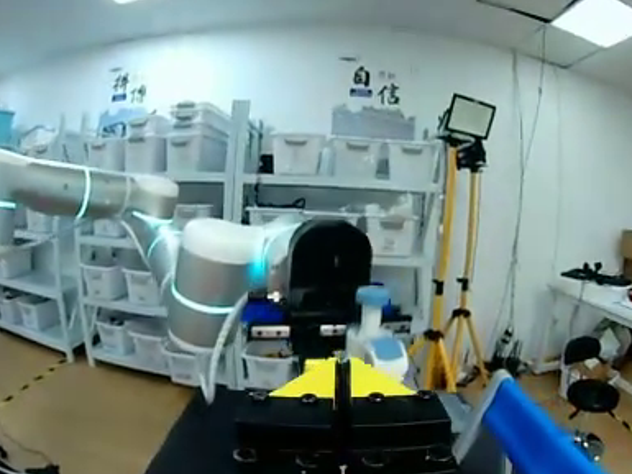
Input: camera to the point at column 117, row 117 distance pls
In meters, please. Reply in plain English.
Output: Its depth is about 2.41 m.
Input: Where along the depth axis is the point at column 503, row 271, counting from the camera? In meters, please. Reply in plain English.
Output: Close to 2.38 m.
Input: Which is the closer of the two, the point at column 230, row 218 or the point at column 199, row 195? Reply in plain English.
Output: The point at column 230, row 218, I think.
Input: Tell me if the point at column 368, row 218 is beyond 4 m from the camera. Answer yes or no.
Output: no
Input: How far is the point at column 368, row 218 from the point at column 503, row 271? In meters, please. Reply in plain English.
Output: The distance is about 1.33 m.
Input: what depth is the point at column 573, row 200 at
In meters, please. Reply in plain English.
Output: That's 2.33 m.
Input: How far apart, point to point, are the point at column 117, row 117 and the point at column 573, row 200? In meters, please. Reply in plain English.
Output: Somewhere around 3.89 m.
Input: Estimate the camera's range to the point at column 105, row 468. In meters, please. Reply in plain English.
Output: The camera is 1.15 m from the point at column 105, row 468.
